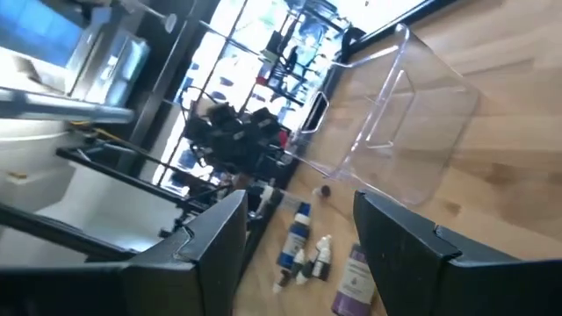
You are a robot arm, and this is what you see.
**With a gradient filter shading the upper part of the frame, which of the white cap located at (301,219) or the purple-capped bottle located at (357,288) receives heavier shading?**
the white cap

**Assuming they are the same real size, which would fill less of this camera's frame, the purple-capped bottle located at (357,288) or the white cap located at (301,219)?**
the white cap

